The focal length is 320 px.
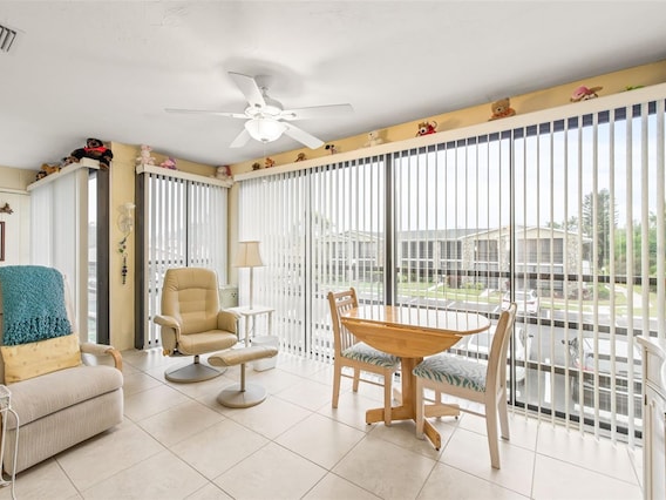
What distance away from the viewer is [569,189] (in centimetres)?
235

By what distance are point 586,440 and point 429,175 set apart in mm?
2245

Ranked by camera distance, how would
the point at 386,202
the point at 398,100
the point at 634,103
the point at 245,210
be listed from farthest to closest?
the point at 245,210
the point at 386,202
the point at 398,100
the point at 634,103

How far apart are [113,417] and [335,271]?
2.30m

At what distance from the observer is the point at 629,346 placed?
2156 mm

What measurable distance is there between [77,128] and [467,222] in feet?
13.1

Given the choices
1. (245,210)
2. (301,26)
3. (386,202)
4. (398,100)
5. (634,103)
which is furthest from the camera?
(245,210)

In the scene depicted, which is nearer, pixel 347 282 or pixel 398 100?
pixel 398 100

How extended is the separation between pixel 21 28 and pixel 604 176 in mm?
3719

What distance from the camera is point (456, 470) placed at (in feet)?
6.17

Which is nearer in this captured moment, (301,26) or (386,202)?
(301,26)

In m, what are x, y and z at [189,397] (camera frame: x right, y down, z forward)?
(-1.23, 1.26, 2.68)

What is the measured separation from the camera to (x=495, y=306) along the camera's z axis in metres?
2.66

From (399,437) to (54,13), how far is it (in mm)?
3231

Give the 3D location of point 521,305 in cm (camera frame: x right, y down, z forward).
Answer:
(145, 43, 254)

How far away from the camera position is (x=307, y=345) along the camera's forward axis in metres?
3.75

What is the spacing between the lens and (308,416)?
2.44 m

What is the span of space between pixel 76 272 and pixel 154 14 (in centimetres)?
334

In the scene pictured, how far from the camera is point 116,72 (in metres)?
2.21

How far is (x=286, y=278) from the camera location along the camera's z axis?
3981 millimetres

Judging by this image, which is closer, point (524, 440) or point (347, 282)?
point (524, 440)

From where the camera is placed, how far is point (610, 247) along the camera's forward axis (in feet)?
7.28

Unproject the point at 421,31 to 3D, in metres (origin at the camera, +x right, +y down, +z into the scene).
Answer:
(0.51, -1.28, 1.90)
